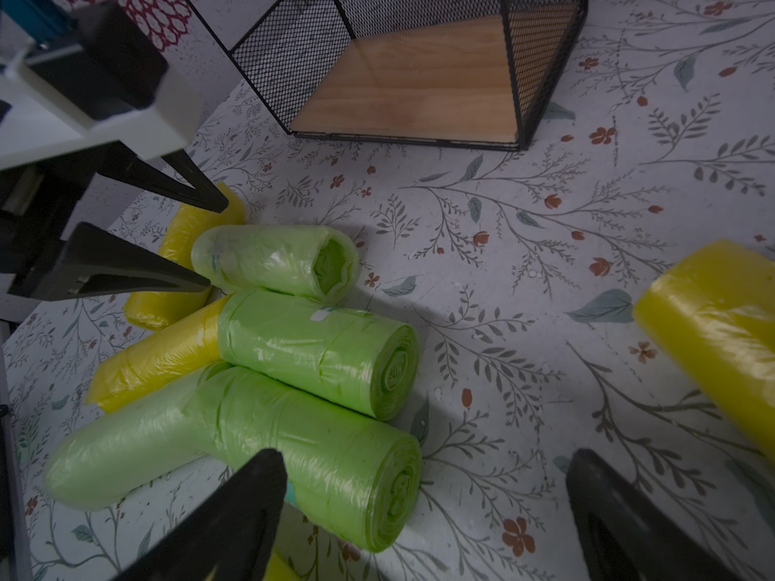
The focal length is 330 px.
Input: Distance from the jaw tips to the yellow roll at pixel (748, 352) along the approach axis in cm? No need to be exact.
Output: Around 3cm.
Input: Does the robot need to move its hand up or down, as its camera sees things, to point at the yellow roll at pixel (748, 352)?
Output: Up.
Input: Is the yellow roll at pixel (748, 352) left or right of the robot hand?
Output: Right.
